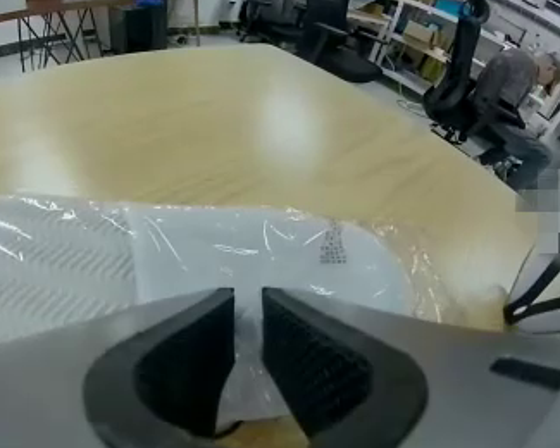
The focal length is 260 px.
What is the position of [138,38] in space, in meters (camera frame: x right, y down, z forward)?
(-1.182, -1.532, 1.623)

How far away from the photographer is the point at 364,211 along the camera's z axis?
211mm

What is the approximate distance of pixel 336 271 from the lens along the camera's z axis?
159 millimetres

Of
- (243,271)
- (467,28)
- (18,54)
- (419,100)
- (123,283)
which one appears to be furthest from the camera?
(419,100)

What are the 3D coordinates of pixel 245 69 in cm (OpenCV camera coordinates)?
(-4.9, -23.4, 34.7)

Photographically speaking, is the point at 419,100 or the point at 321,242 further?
the point at 419,100

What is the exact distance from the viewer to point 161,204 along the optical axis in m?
0.17

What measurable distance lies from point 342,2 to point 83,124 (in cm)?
210.7

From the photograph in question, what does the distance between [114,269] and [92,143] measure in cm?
12.6

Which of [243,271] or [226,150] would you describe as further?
[226,150]

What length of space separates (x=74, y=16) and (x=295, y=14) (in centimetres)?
228.2

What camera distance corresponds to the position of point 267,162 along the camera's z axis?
219 millimetres

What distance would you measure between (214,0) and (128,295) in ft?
12.20

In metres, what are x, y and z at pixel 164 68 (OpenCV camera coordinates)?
(-0.158, -0.212, 0.293)

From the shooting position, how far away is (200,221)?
160 mm

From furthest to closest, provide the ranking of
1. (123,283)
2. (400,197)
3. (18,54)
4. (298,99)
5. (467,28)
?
(18,54) → (467,28) → (298,99) → (400,197) → (123,283)

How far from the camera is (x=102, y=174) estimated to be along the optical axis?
0.539 feet

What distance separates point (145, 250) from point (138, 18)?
7.836 ft

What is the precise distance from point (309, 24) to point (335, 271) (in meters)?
1.85

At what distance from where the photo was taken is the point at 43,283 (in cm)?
10.9

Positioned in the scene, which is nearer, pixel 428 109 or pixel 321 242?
pixel 321 242

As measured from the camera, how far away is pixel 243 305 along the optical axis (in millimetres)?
132

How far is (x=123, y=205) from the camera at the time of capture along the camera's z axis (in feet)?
0.50
